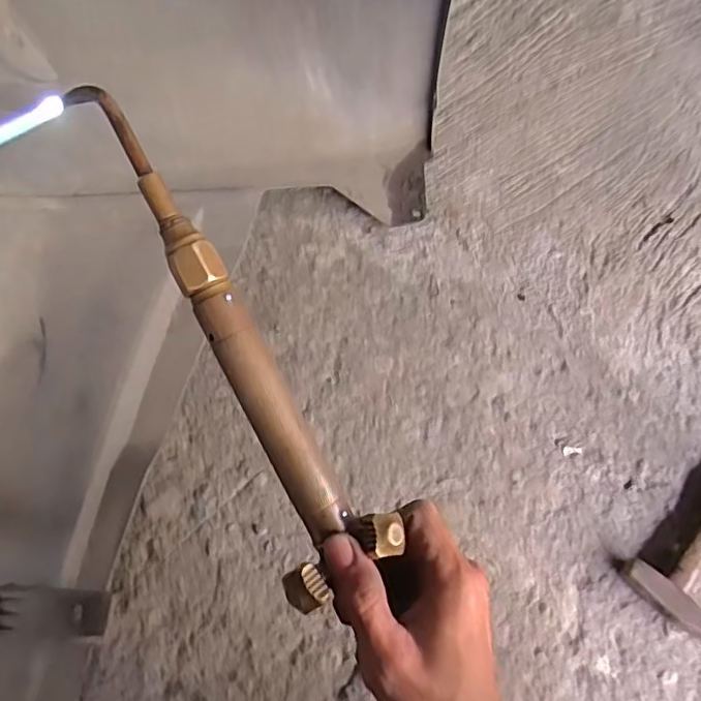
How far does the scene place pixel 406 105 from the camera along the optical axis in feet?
2.137

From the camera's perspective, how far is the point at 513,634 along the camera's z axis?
514 millimetres

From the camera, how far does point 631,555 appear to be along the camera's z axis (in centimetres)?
54.8

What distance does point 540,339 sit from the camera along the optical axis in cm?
63.3

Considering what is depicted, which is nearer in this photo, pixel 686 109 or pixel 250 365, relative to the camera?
pixel 250 365

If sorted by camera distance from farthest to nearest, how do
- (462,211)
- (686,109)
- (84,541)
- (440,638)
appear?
(686,109) > (462,211) > (84,541) > (440,638)

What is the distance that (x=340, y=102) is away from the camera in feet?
2.090

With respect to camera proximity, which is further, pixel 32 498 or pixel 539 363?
pixel 539 363

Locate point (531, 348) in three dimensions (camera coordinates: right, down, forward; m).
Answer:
(0.195, -0.002, 0.627)

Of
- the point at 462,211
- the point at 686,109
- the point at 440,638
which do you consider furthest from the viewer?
the point at 686,109

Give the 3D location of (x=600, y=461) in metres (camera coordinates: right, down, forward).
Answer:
(0.249, 0.111, 0.582)

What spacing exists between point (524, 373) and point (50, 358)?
1.592 feet

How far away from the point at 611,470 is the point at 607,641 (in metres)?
0.155

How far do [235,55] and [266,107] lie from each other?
61 millimetres

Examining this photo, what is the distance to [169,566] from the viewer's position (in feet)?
1.713

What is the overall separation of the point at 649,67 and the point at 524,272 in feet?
1.310

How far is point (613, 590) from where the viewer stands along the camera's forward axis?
53.2cm

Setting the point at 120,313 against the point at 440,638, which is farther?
the point at 120,313

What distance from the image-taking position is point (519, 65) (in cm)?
79.5

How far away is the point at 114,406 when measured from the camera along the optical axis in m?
0.569

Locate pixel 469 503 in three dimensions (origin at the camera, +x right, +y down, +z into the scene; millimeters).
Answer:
(114, 145, 557)

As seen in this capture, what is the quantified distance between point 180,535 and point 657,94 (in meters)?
0.810

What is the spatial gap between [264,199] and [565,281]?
0.361 meters
